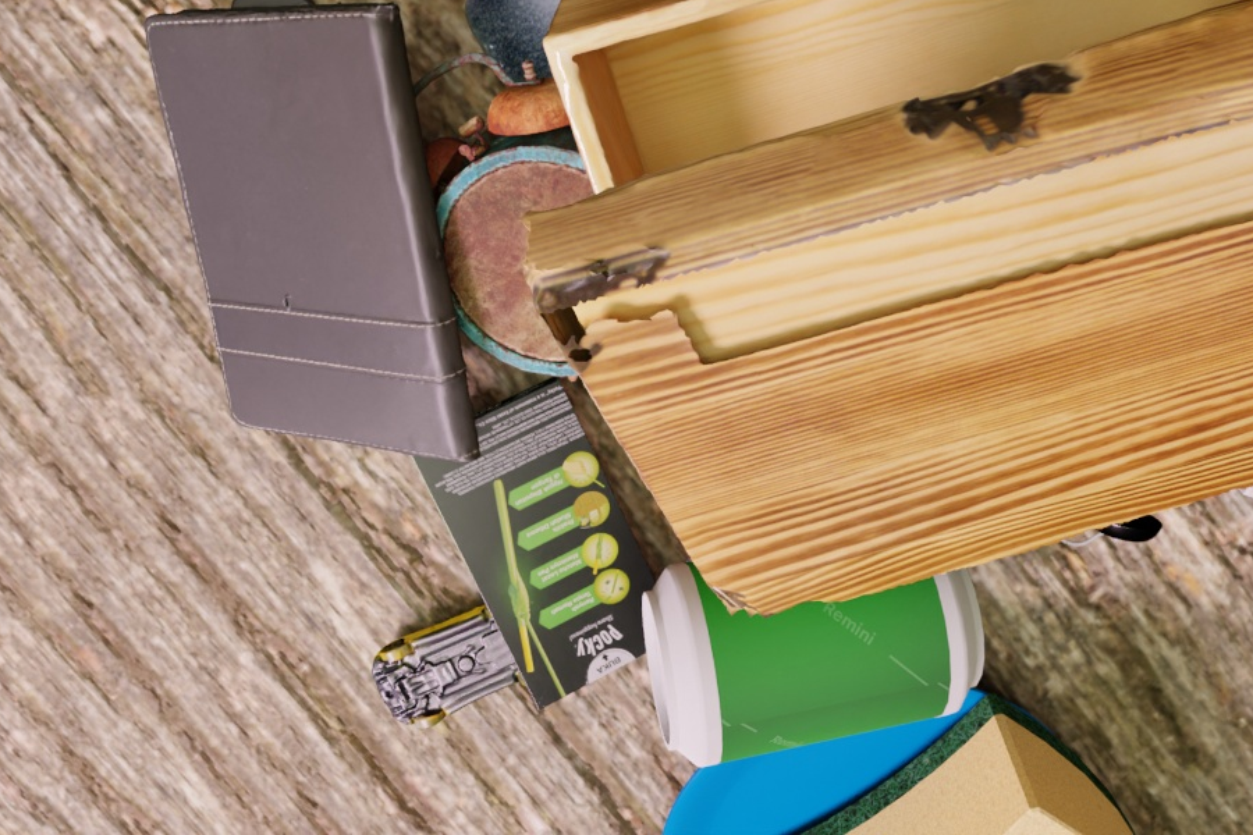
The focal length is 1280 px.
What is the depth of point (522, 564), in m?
0.640
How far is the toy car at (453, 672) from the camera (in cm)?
67.9
